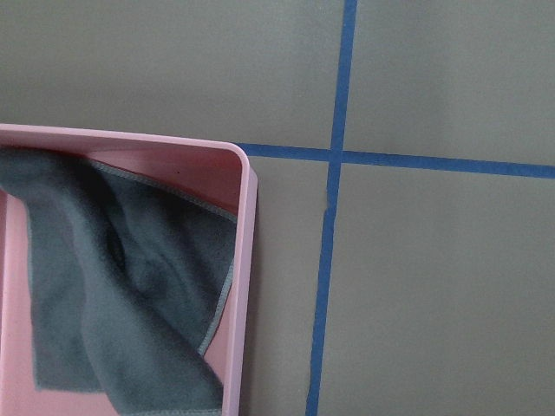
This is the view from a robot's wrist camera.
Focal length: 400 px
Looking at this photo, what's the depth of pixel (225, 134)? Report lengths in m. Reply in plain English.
Approximately 0.345m.

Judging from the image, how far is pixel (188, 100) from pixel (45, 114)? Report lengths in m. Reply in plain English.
It's about 0.132m.

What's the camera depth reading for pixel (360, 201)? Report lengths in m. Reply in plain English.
Maybe 0.338m.

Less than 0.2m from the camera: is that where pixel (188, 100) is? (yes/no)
No

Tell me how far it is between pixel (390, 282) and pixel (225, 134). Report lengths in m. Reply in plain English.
Roughly 0.189m in a straight line.

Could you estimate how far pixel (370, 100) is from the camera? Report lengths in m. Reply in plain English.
About 0.333m.

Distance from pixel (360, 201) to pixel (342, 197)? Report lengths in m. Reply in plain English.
That's roughly 0.016m.

